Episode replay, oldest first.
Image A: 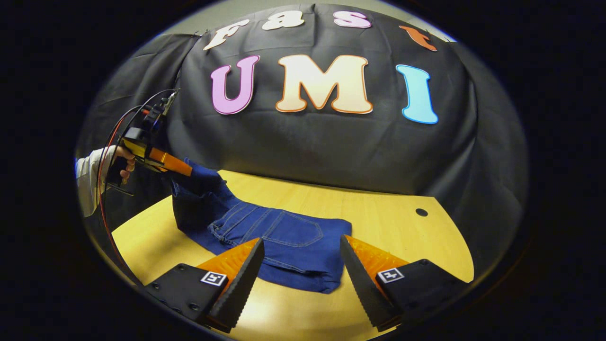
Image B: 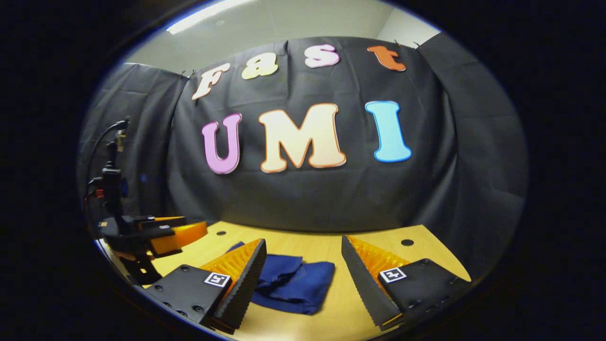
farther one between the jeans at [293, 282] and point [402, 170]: point [402, 170]
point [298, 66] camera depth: 610 millimeters
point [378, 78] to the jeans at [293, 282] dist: 945 millimeters
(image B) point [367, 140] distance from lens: 568 millimeters
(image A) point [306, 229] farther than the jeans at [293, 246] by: 58 millimeters
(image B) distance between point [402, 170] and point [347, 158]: 245 millimeters
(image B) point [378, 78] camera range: 516 millimeters
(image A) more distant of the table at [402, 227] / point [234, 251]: the table at [402, 227]
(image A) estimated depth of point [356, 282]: 80 millimeters
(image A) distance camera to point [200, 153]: 776 millimeters
